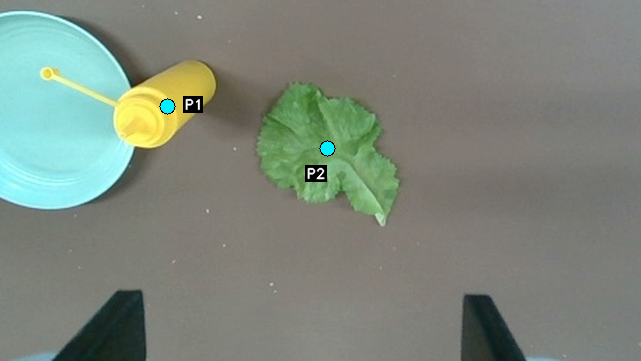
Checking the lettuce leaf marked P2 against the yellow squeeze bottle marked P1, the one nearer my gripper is the yellow squeeze bottle.
